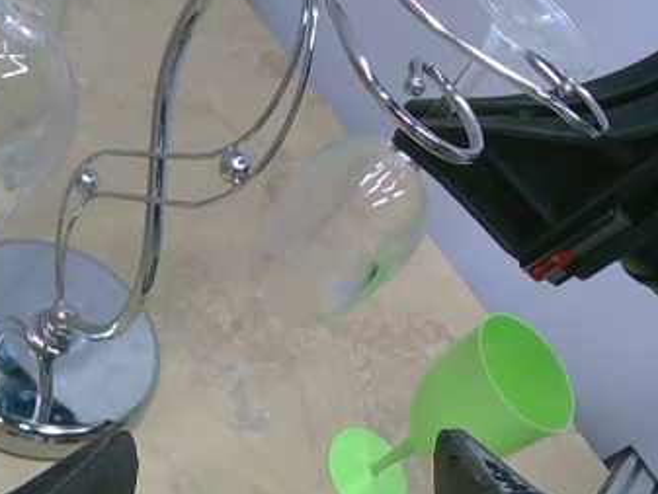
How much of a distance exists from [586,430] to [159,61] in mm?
585

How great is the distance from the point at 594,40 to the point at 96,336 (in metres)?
0.535

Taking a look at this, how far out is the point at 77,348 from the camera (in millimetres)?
461

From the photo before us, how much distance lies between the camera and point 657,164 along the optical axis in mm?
306

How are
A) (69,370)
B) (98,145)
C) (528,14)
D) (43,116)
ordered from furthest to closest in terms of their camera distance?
(98,145), (69,370), (528,14), (43,116)

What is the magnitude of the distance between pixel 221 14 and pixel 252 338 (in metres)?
0.412

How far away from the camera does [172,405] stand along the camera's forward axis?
1.651ft

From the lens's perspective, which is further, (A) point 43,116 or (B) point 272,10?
(B) point 272,10

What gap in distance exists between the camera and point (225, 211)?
65.1 centimetres

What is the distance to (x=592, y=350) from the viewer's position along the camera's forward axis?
79.0 cm

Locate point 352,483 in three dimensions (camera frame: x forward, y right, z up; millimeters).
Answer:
(550, 17, -175)

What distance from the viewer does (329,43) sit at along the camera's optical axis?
876 mm

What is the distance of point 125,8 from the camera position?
742 millimetres

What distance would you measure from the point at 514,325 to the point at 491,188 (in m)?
0.189

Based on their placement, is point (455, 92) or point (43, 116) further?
point (455, 92)

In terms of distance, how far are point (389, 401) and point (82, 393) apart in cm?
27.4

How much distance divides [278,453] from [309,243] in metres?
0.231

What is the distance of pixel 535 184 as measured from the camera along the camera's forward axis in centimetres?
33.1

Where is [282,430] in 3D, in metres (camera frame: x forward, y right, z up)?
(0.544, -0.034, -0.134)

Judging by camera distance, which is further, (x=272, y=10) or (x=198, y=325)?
(x=272, y=10)

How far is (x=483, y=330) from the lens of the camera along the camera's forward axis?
48.4 centimetres

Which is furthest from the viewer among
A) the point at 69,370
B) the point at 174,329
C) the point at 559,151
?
the point at 174,329

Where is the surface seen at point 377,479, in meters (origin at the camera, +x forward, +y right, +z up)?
(0.567, 0.037, -0.177)
